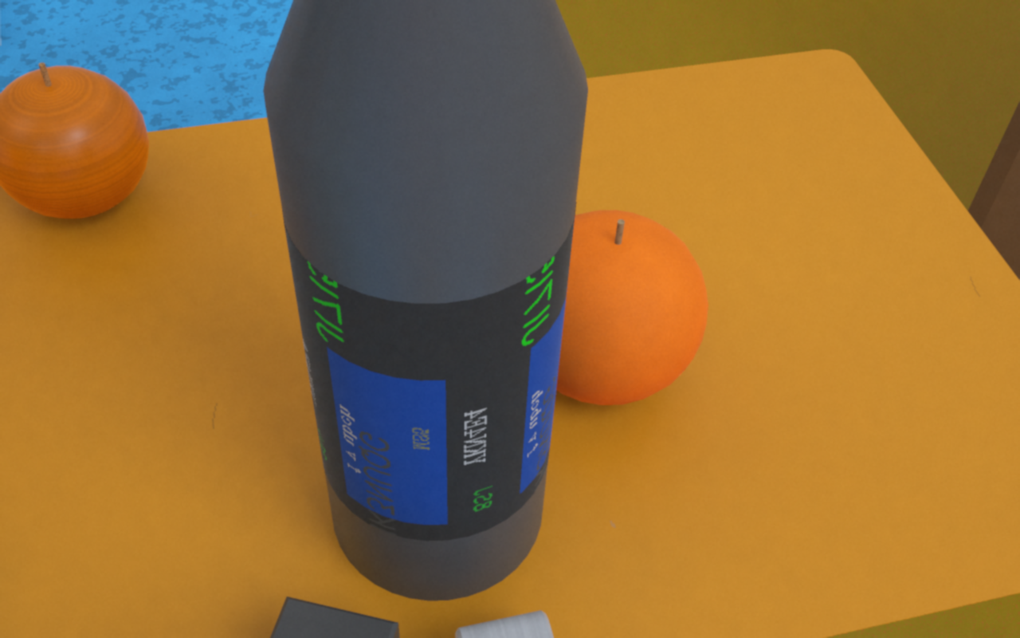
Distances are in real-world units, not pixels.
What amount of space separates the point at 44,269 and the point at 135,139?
6.7 cm

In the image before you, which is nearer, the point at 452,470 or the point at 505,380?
the point at 505,380

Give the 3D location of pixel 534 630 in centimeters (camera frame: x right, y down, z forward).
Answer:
(0.7, 9.5, 33.7)

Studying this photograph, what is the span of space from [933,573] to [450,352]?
0.214 meters

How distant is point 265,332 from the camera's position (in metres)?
0.450

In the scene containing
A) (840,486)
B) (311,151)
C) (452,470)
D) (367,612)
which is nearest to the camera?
(311,151)

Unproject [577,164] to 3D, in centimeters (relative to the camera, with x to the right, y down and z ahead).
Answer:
(1.6, -3.7, 26.5)

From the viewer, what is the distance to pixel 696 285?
40.0cm

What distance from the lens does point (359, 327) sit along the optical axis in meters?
0.274

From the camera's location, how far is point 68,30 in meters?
0.584

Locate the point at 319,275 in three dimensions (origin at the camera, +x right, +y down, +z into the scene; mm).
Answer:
(-46, -11, 269)

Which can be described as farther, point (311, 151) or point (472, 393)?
point (472, 393)

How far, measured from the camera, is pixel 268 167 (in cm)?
51.7

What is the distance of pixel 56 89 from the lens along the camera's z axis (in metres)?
0.452

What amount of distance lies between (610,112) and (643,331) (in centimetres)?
20.0

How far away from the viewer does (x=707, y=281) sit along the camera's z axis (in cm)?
47.8

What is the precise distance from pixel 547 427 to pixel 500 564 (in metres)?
0.060

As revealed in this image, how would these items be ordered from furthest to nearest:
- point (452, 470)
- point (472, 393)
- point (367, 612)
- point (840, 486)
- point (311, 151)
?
point (840, 486), point (367, 612), point (452, 470), point (472, 393), point (311, 151)

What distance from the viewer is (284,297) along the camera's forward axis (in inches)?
18.23

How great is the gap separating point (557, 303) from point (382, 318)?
0.051 m

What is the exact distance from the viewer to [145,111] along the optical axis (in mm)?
542

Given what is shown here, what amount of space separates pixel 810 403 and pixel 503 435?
17.2 centimetres
